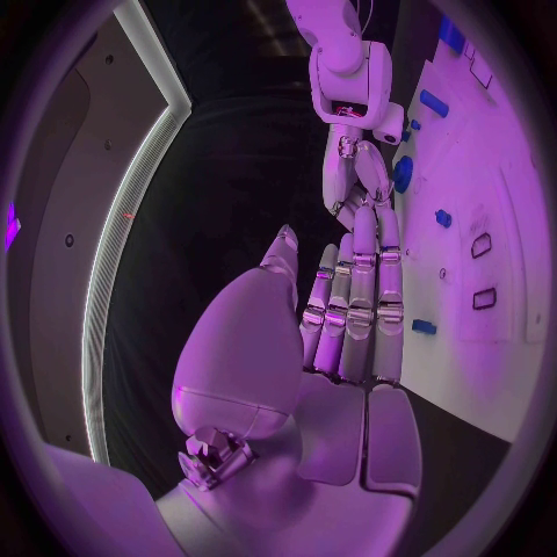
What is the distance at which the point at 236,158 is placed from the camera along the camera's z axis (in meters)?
0.748

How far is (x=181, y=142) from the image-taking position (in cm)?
86.2

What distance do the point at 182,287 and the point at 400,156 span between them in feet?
2.992

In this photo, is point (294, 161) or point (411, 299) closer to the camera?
point (411, 299)

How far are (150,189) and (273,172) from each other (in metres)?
0.946

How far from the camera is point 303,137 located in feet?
2.335

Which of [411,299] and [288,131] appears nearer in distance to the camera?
[411,299]

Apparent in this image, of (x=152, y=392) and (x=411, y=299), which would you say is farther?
(x=152, y=392)

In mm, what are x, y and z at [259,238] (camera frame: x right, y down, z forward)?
(-96, -146, 670)

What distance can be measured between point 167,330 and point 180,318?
108mm

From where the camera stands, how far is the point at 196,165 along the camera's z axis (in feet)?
2.590

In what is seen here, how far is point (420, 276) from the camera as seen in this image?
164mm

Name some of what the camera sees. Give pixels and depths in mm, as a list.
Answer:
- gear (402,174): 217 mm

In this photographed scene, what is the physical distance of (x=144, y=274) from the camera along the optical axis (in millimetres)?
744

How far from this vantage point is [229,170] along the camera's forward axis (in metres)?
0.743

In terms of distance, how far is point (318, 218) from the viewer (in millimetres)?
649

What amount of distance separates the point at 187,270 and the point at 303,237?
572mm

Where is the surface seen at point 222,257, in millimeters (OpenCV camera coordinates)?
(-269, -85, 683)
